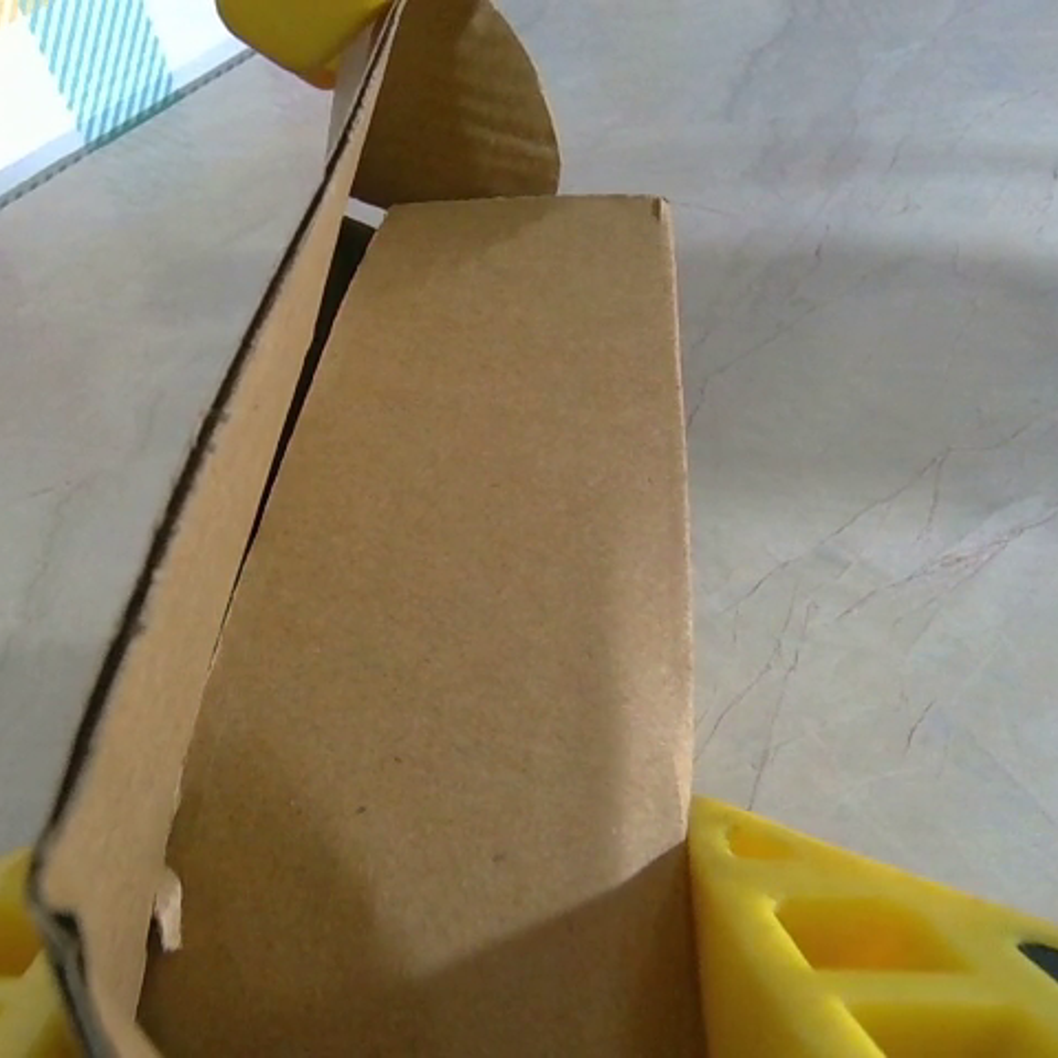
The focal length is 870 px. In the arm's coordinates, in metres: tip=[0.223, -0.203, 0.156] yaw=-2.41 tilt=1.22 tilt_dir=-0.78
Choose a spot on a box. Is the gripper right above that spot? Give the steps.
Box: at (371, 814)
Going straight down, the gripper lands at: (413, 859)
Gap right in the picture ≈ -0.001 m
Gap up in the picture ≈ -0.004 m
Picture right, in the arm's axes = (cos(yaw), sin(yaw)) = (cos(-2.41), sin(-2.41)) = (-0.744, -0.668)
Picture up, in the arm's axes = (-sin(yaw), cos(yaw)) = (0.668, -0.744)
Move = gap right × picture right + gap up × picture up = -0.001 × (-0.744, -0.668) + (-0.004) × (0.668, -0.744) = (-0.002, 0.004) m
Target = tip + move = (0.223, -0.203) + (-0.002, 0.004) = (0.221, -0.199) m
Length of the move = √((-0.002)² + 0.004²) = 0.004 m
Lined up (within 0.02 m)? 0.004 < 0.02, so yes
